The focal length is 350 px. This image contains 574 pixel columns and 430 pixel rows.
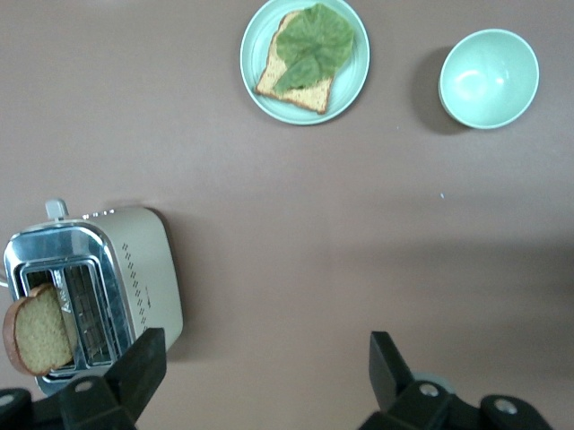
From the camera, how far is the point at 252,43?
1.780 feet

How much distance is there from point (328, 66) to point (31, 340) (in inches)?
21.44

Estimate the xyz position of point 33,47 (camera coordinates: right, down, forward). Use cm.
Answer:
(-42.8, -28.6, 57.6)

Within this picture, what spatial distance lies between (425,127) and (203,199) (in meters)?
0.384

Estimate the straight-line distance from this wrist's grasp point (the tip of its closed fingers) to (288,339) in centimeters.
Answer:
47.8

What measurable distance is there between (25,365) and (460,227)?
0.639 metres

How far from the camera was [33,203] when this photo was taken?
2.009 ft

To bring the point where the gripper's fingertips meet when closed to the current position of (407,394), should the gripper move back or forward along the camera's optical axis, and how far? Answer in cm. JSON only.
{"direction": "back", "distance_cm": 6.1}

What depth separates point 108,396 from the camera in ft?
0.327

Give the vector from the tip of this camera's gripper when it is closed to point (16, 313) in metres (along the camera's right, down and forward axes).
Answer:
(-0.312, 0.050, 0.242)

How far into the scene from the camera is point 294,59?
526 mm

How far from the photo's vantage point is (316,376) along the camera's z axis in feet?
2.048

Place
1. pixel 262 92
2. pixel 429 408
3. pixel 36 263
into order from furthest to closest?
1. pixel 262 92
2. pixel 36 263
3. pixel 429 408

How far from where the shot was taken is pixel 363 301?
600 mm

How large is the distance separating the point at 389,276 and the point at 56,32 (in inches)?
27.15

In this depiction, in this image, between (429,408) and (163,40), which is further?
(163,40)

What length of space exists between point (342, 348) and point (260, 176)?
33.4 cm

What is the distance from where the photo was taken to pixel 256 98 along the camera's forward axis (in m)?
0.548

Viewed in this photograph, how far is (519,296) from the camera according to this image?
0.582m

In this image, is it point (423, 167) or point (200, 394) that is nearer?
point (423, 167)

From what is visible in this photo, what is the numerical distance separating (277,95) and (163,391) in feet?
1.871

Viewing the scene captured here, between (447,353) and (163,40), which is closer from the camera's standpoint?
(163,40)

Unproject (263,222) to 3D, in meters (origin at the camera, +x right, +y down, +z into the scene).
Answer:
(-0.045, 0.006, 0.591)

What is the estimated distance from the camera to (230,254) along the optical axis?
0.603m

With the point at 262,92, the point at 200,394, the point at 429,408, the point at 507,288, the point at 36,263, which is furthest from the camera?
the point at 200,394

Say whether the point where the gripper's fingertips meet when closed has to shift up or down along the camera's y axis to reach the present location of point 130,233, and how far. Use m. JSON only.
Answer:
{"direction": "up", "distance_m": 0.042}

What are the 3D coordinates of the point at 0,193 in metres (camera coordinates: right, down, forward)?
(-0.515, -0.044, 0.614)
